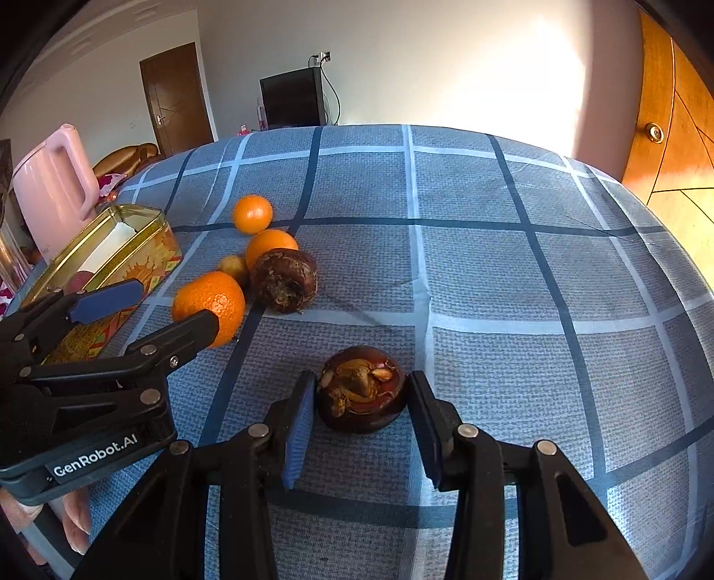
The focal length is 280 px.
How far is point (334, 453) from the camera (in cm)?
11.0
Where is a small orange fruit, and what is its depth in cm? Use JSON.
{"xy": [217, 292], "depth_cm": 13.4}
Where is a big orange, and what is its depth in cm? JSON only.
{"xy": [266, 240], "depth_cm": 16.8}
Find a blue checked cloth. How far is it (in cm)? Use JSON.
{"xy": [504, 268], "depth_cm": 18.1}
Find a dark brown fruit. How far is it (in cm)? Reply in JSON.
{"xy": [284, 276], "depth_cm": 14.7}
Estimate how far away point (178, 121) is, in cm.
260.8
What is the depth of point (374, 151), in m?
0.259
